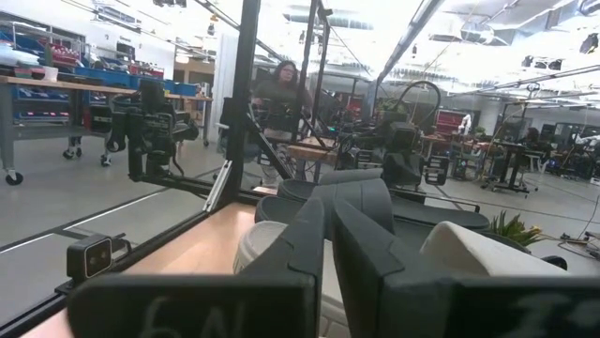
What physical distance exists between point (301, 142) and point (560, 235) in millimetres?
2980

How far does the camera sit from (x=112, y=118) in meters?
0.738

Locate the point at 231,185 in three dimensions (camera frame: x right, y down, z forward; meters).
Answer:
(-0.184, 0.050, 0.823)

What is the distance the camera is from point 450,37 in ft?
15.454

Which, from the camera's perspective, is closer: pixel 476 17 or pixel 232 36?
pixel 476 17

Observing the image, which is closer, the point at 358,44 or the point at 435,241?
the point at 435,241

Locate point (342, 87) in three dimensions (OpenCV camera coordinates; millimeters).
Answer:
(676, -1223, 4719)

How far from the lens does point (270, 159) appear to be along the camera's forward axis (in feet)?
2.600

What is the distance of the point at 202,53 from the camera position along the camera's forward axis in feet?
17.003

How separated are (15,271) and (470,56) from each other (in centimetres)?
576.0

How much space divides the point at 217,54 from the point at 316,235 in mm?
5570

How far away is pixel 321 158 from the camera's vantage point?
233.5 centimetres

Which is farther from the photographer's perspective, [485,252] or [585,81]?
[585,81]

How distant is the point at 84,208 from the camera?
247.0cm

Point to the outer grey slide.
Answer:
[367,199]

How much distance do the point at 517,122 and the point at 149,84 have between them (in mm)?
5697

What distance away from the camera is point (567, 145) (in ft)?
15.569

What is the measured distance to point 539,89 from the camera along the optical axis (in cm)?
475.2
